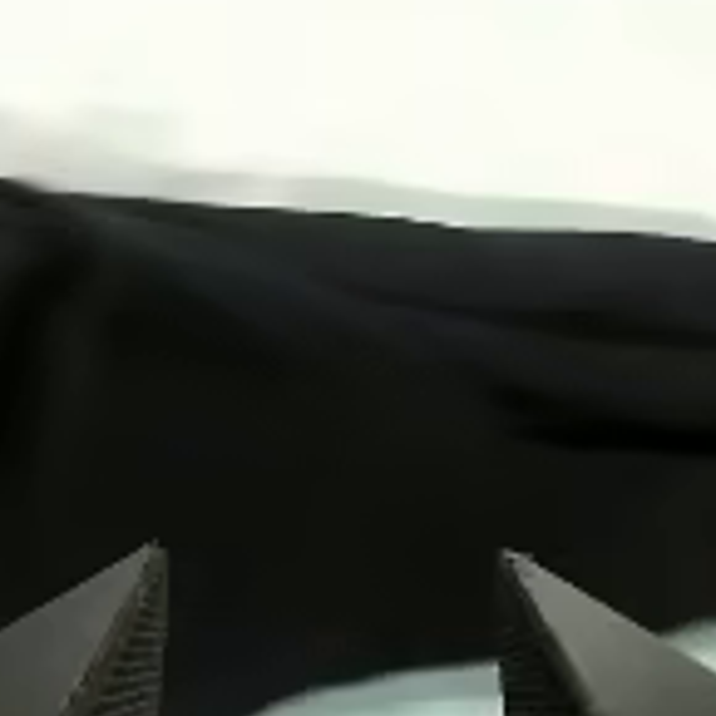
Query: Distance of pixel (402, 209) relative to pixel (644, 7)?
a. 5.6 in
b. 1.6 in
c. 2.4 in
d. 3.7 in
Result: a
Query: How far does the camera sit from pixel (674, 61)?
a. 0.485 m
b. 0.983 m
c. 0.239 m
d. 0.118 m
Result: a
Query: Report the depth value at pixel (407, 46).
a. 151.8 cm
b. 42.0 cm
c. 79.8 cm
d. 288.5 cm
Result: b
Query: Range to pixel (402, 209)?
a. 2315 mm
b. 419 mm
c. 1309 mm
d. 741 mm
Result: b
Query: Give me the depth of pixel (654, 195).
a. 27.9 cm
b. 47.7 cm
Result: b
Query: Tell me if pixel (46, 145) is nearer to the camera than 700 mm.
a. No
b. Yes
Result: b
